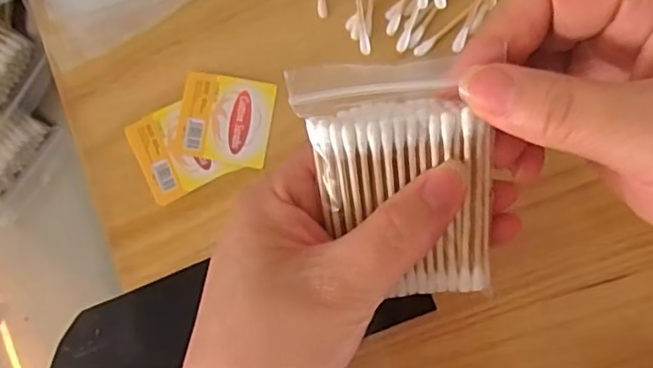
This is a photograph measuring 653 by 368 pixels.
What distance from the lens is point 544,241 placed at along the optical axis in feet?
0.86

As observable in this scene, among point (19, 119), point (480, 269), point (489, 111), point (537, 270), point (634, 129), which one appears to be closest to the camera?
point (634, 129)

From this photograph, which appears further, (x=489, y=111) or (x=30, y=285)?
(x=30, y=285)

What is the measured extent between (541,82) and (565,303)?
13.0 centimetres

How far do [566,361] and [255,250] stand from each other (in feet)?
0.51

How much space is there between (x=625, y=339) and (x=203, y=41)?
0.23 metres

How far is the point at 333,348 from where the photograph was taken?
0.19 meters

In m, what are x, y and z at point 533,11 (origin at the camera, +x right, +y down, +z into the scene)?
(0.061, -0.051, 0.176)

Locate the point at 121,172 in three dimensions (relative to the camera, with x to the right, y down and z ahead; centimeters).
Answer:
(-9.7, -0.6, 28.1)

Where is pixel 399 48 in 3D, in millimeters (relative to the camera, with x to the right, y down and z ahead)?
(33, -61, 267)

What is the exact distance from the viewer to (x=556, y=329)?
10.34 inches

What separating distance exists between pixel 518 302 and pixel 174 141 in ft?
0.57

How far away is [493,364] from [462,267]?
0.07 meters

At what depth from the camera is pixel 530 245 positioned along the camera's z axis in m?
0.26

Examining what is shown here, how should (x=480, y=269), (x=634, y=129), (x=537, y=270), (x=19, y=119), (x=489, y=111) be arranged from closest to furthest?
(x=634, y=129) < (x=489, y=111) < (x=480, y=269) < (x=537, y=270) < (x=19, y=119)

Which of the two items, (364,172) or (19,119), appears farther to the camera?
(19,119)

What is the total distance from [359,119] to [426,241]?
0.04 m

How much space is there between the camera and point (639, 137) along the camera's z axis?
155mm

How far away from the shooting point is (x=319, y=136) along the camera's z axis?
0.19 meters

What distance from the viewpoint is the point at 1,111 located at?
32.9 centimetres

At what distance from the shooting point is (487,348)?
0.26 metres

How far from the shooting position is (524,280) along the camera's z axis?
0.856 feet
